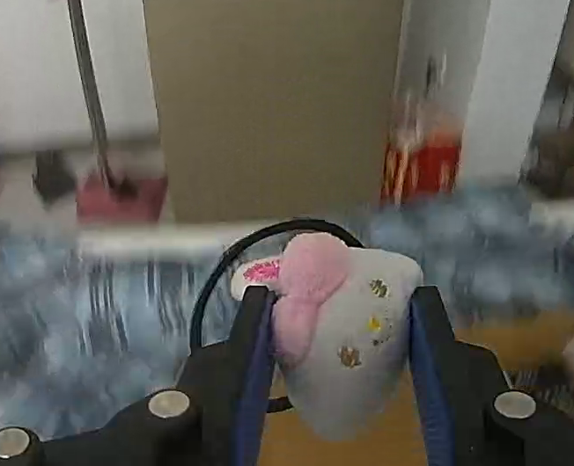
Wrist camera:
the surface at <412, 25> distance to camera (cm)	156
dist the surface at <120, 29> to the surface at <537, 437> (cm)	157
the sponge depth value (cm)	Not in view.
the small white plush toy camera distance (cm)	11
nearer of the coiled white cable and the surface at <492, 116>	Can't see any coiled white cable.
